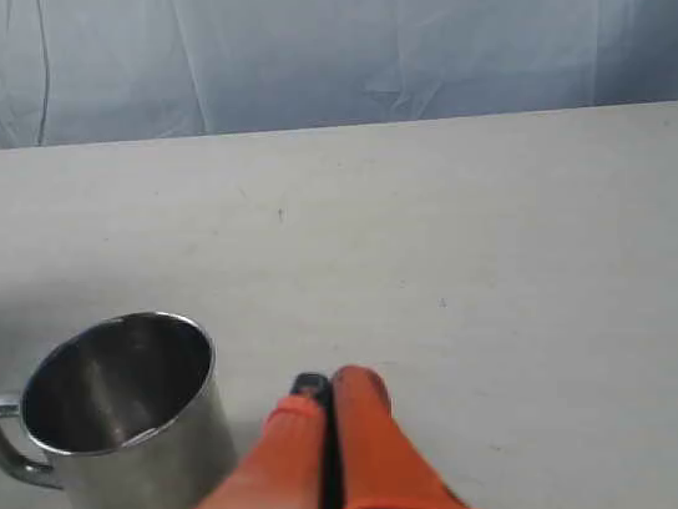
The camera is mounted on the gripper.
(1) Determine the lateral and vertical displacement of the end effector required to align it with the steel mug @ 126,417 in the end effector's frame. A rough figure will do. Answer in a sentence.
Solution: The gripper should go 11 centimetres to the left and 12 centimetres down.
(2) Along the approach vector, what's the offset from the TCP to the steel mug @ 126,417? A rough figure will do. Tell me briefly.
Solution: 17 centimetres or so.
